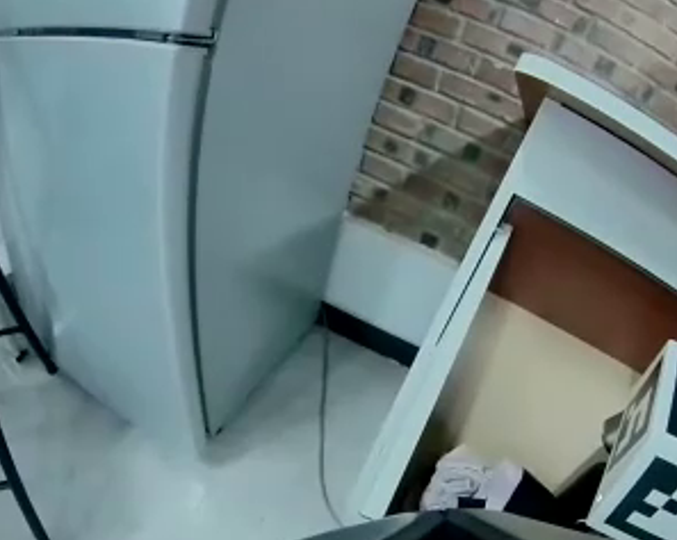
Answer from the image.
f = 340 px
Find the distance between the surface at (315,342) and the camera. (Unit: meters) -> 0.982 m.
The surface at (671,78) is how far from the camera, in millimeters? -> 482 mm.
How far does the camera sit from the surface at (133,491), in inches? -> 22.1 in.
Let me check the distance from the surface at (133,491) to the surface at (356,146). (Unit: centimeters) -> 82.1 cm.
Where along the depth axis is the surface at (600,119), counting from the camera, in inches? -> 7.3 in.
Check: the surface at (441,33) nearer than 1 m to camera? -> Yes.
